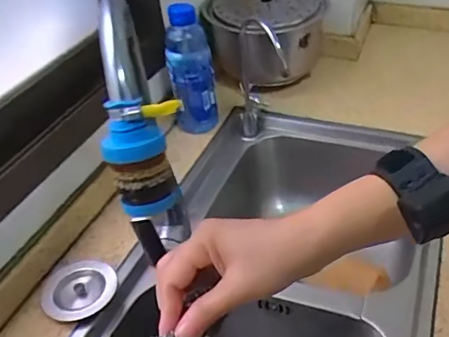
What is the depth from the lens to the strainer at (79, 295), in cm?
61.0
